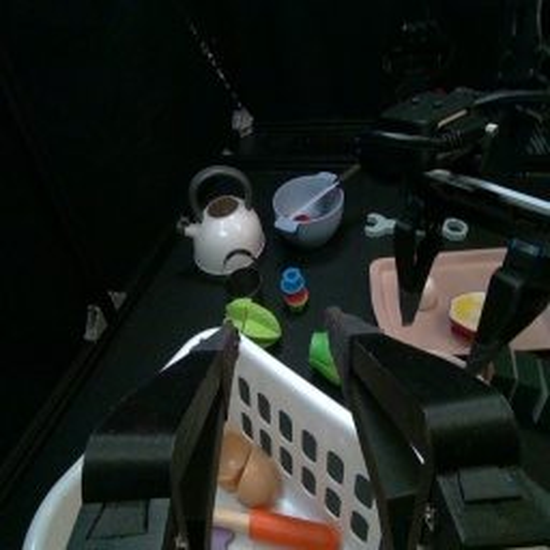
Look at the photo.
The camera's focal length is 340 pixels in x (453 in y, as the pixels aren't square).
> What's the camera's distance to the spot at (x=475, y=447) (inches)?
Its depth is about 2.8 in.
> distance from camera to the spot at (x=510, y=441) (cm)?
Roughly 7.2 cm.
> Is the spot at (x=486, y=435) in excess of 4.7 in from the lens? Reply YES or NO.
NO
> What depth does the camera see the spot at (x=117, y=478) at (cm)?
Roughly 6.9 cm.
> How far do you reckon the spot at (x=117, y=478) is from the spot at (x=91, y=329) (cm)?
My estimate is 54.7 cm.
